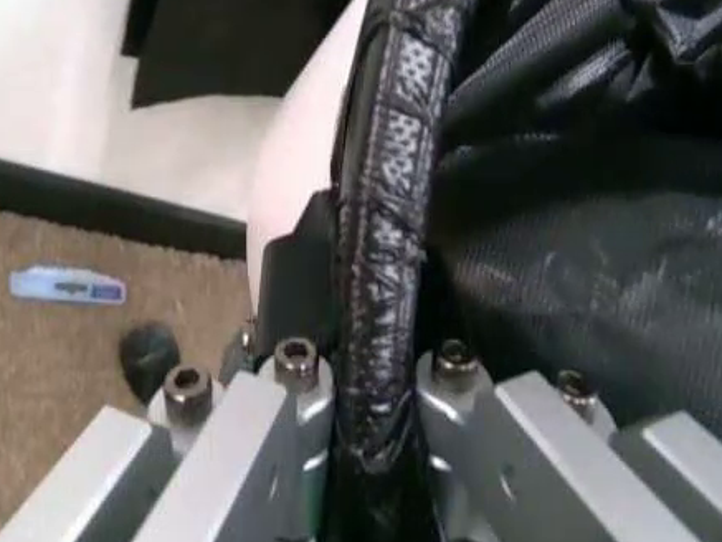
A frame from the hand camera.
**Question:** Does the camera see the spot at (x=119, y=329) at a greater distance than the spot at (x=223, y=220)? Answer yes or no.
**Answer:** no

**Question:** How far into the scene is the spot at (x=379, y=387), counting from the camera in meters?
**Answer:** 0.094 meters

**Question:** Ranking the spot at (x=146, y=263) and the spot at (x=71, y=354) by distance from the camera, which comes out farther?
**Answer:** the spot at (x=146, y=263)

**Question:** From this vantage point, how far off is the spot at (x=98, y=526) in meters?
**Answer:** 0.068 meters

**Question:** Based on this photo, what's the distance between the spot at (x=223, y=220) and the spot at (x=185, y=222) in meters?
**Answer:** 0.043 meters

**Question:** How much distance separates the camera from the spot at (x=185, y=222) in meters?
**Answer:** 0.565 meters

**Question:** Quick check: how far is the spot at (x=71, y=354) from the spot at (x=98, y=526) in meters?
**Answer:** 0.467 meters

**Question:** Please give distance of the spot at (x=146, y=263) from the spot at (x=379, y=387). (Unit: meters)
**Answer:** 0.515 meters

